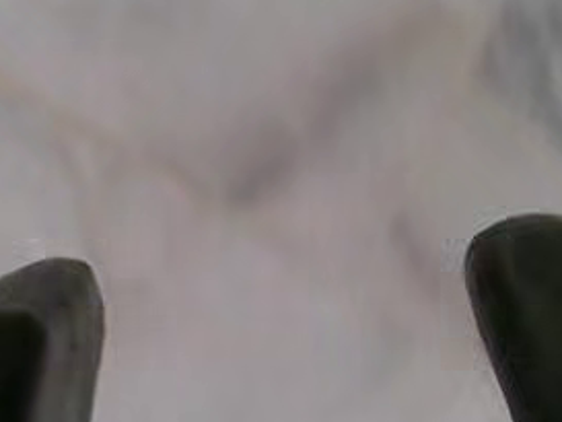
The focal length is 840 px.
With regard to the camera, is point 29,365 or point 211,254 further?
point 211,254

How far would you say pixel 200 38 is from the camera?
67.2 centimetres

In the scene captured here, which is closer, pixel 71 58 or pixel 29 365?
pixel 29 365

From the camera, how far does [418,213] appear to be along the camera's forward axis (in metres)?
0.708

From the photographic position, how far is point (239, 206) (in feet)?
2.200

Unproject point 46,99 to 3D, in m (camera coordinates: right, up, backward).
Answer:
(-0.184, 0.087, -0.644)

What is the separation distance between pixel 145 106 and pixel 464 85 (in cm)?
27.6

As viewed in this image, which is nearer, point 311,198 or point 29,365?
point 29,365

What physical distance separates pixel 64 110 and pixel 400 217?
28.5 cm

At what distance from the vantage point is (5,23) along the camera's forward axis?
64.1 centimetres

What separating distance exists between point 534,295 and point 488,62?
70.4 centimetres

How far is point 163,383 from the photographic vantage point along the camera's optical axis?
648mm

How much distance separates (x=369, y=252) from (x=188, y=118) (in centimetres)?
18.3

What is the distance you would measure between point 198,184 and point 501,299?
1.898 ft

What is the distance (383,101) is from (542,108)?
165 millimetres

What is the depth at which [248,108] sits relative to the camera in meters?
0.676

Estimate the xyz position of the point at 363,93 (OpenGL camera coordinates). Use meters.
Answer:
(0.065, 0.095, -0.702)

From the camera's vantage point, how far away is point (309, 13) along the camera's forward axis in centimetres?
69.6

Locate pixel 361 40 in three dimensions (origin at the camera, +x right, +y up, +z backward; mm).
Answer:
(64, 140, -708)

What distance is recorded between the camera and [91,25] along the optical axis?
655 millimetres

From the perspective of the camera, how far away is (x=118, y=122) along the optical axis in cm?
65.4
